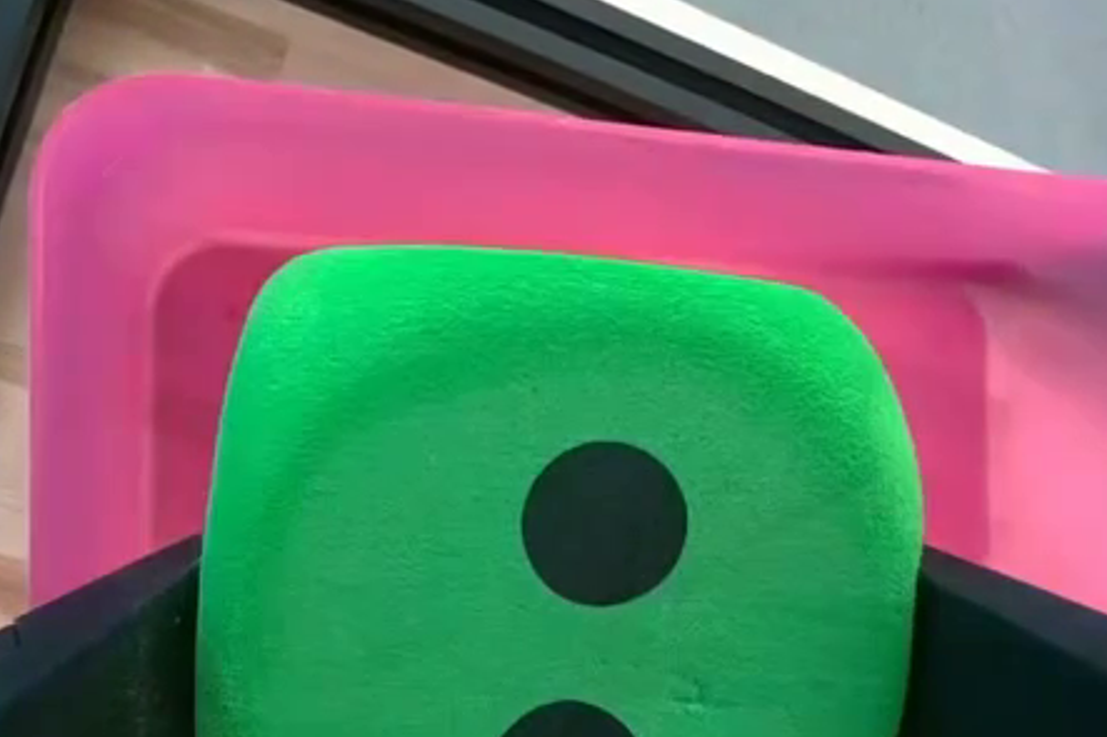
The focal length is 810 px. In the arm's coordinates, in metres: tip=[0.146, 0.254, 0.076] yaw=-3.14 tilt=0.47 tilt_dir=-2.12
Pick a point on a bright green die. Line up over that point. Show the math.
Bright green die: at (563, 553)
Where the gripper would land: (543, 553)
Offset right in the picture ≈ -0.006 m, ignoring height (the point only appears right of the landing spot because of the viewpoint)
Offset up in the picture ≈ 0.003 m
Picture right, in the arm's axes = (cos(yaw), sin(yaw)) = (cos(-3.14), sin(-3.14)) = (-1.000, -0.002)
Picture up, in the arm's axes = (-sin(yaw), cos(yaw)) = (0.002, -1.000)
Move = offset right × picture right + offset up × picture up = -0.006 × (-1.000, -0.002) + 0.003 × (0.002, -1.000) = (0.006, -0.003) m
New position = tip + move = (0.146, 0.254) + (0.006, -0.003) = (0.152, 0.251) m
Distance to move = √(0.006² + (-0.003)²) = 0.007 m
Lined up before moving (within 0.02 m)? 0.007 < 0.02, so yes
